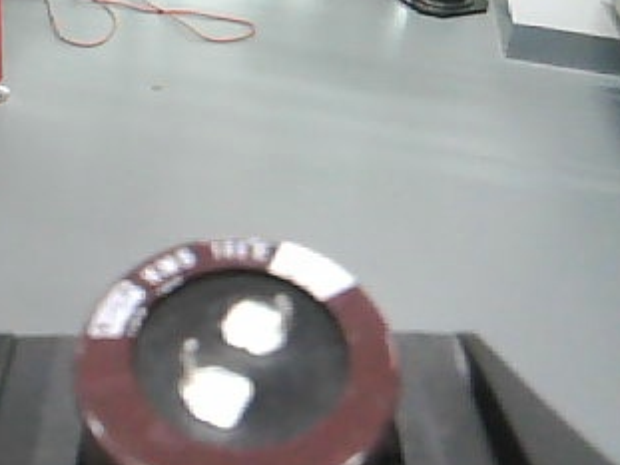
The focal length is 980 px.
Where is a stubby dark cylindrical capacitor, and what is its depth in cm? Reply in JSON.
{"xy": [240, 368], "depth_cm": 9.6}
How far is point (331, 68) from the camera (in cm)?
277.0
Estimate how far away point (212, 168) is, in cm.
224.0
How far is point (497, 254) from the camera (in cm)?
209.6
